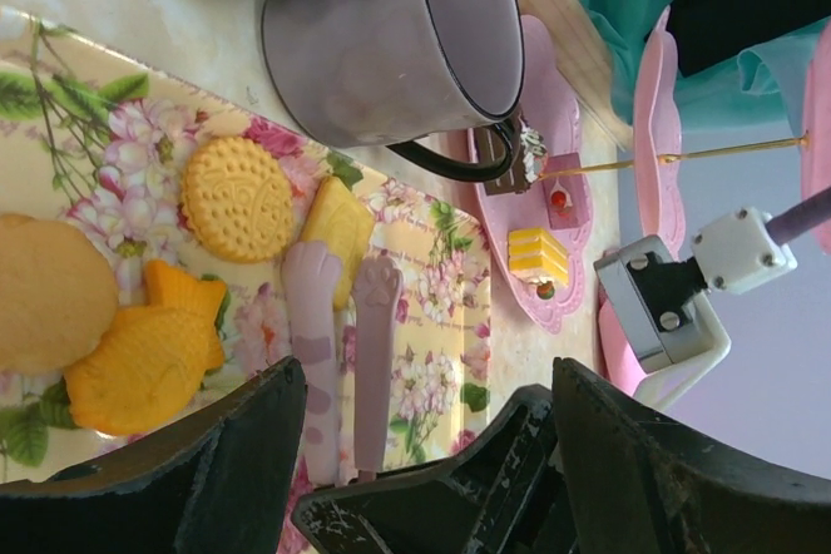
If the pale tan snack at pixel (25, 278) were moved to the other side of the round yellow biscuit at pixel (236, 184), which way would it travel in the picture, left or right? right
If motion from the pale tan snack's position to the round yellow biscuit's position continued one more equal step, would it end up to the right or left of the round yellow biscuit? right
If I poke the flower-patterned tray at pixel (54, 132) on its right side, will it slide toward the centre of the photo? no
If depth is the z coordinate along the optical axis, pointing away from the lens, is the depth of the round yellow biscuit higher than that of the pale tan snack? yes
